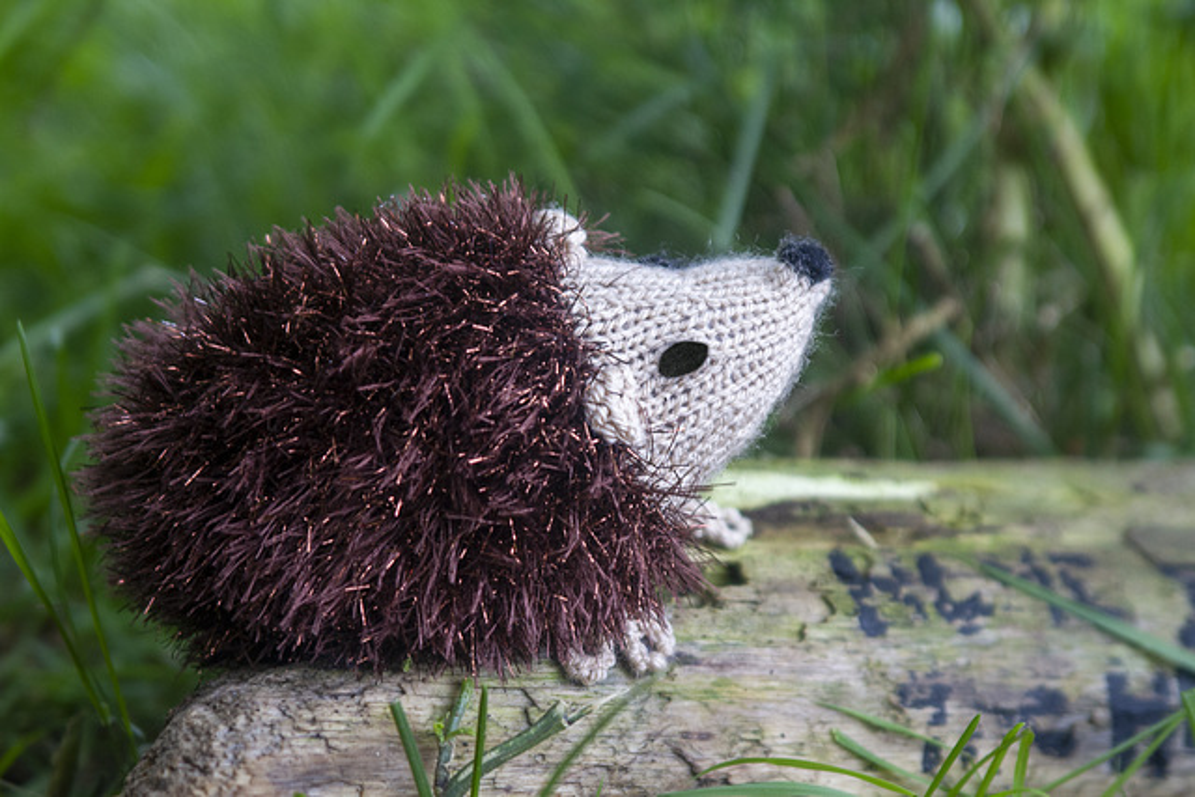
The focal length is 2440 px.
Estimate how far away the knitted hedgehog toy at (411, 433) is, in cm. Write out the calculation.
Endpoints: (108, 381), (794, 381)
Actual size ≈ 12.9 cm
Size in the image = 794 - 108 = 686 px
Distance = focal length × actual size / size in the image = 2440 × 12.9 / 686 = 45.9 cm
